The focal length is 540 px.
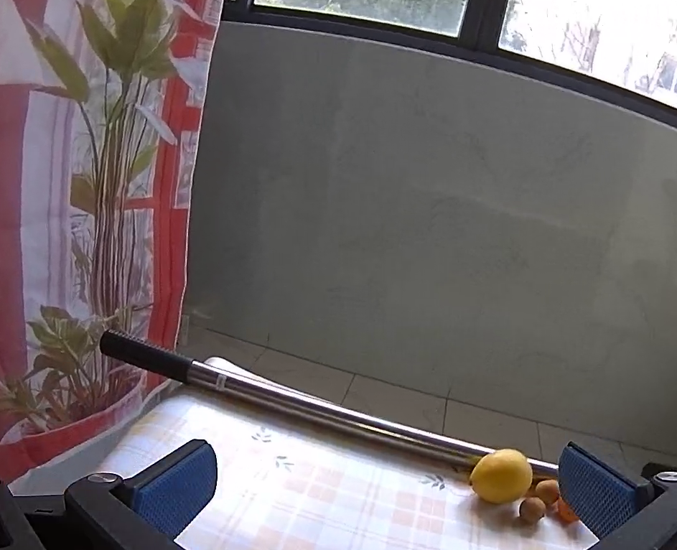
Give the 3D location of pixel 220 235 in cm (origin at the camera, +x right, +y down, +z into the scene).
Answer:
(-36.5, -12.6, 163.8)

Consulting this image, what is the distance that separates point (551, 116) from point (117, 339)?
1191 mm

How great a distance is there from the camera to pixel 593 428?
59.56 inches

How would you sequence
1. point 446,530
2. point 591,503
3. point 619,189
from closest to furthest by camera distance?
point 591,503, point 446,530, point 619,189

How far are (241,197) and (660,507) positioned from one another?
5.165 ft

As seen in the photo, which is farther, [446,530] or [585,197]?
[585,197]

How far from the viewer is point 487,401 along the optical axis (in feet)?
5.189

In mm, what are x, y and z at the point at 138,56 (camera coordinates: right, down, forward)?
(-315, -343, 750)

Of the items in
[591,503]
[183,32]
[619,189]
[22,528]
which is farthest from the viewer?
[619,189]

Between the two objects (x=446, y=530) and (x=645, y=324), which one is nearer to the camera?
(x=446, y=530)

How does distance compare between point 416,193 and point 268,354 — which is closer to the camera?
point 416,193

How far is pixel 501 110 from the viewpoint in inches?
52.69

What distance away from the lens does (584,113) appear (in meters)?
1.279

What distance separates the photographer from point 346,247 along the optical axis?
155.2 cm

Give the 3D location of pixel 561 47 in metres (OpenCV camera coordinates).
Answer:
(0.636, -0.684, 1.381)

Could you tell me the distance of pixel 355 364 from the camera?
165.4cm

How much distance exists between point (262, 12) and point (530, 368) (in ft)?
4.483

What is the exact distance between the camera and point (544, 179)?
135.9 centimetres

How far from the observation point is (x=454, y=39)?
1447 mm

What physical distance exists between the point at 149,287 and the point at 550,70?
1209 millimetres

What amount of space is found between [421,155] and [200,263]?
0.763m

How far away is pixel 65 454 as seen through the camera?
2.660ft

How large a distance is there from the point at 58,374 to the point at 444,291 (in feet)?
3.486
